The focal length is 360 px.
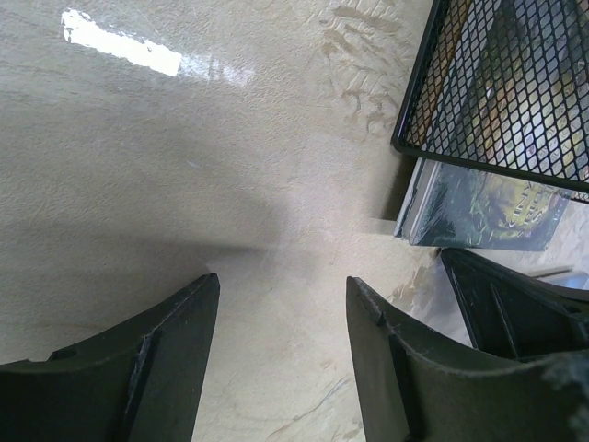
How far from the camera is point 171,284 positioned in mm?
140

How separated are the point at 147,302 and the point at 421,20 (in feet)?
0.58

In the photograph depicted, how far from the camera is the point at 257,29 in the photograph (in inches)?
4.99

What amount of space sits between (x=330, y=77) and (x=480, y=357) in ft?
0.41

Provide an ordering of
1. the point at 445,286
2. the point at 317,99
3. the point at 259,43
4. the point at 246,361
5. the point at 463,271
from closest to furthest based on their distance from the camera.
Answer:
the point at 259,43
the point at 317,99
the point at 246,361
the point at 463,271
the point at 445,286

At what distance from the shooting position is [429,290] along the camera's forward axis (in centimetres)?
27.2

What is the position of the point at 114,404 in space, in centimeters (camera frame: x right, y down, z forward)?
(-3.4, 3.3, 6.5)

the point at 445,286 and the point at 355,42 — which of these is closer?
the point at 355,42

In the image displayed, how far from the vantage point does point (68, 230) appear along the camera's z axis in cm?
11.2

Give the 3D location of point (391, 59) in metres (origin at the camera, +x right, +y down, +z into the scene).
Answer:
(0.043, -0.078, 0.170)

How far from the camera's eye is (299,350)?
20.1cm

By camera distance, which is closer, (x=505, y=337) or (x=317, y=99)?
(x=317, y=99)

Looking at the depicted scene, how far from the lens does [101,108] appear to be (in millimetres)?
107

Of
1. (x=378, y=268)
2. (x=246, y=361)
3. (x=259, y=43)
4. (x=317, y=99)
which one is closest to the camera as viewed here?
(x=259, y=43)

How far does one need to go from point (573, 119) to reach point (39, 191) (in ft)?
0.60

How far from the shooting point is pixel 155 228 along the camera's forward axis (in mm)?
129

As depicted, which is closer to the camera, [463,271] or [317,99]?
[317,99]

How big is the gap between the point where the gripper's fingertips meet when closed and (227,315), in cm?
3.3

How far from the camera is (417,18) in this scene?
17.1cm

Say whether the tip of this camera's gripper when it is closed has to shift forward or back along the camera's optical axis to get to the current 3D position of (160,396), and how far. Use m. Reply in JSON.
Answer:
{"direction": "back", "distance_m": 0.061}

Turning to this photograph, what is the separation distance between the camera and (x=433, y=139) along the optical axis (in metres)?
0.17

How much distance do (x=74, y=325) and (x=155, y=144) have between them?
0.07 m

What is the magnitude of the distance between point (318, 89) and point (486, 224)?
14.3 centimetres

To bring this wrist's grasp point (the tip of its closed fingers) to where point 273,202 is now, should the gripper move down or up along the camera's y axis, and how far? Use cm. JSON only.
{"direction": "up", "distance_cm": 3.4}

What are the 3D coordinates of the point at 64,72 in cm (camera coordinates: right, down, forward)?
(-6.6, -4.2, 9.9)

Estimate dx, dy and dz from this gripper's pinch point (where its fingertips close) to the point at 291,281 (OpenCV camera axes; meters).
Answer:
(0.004, 0.004, 0.031)

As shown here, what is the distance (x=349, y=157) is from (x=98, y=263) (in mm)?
116
